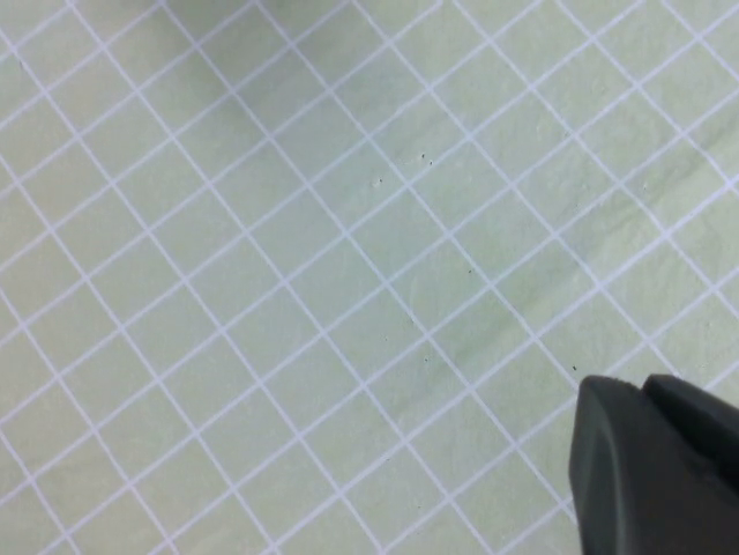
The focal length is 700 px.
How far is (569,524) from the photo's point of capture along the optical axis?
0.394 meters

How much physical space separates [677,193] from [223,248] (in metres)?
0.277

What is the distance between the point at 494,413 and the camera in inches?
16.08

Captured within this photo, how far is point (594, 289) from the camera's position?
1.357 ft

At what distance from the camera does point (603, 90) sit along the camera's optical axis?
0.432 metres

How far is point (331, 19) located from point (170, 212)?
0.164 meters

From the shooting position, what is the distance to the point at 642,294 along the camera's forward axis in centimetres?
41.0

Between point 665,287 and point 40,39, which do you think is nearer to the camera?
point 665,287

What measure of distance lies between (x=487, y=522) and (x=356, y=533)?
0.076 metres

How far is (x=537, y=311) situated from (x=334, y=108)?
0.594 ft

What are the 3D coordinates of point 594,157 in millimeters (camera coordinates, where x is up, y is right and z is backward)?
(82, 138, -426)

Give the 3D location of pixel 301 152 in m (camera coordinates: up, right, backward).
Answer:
(0.090, -0.041, -0.447)

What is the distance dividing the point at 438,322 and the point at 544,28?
19.7cm

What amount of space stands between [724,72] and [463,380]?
24.4 cm

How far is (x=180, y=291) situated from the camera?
441mm

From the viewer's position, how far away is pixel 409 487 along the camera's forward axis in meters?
0.407

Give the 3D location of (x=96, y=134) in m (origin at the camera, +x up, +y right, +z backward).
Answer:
(0.105, -0.177, -0.465)

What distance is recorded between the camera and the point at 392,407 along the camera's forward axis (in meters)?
0.415

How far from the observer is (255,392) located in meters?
0.426
